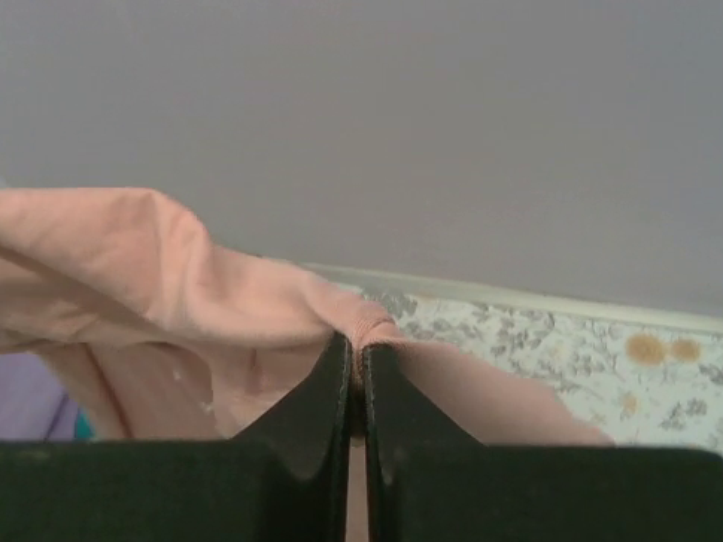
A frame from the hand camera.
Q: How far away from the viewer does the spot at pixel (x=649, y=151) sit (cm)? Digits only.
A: 50.9
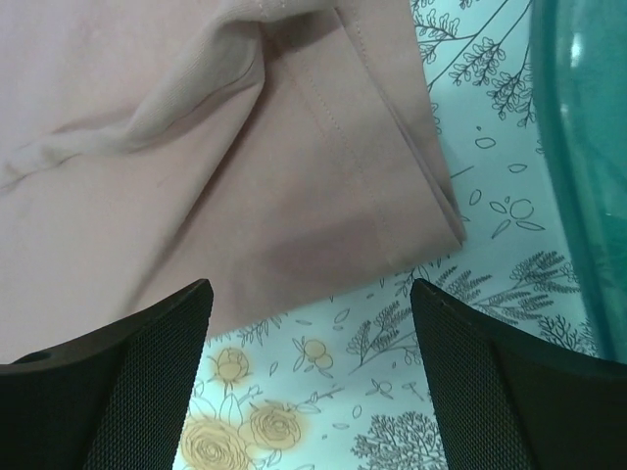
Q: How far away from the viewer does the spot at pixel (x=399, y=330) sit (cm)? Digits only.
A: 16.8
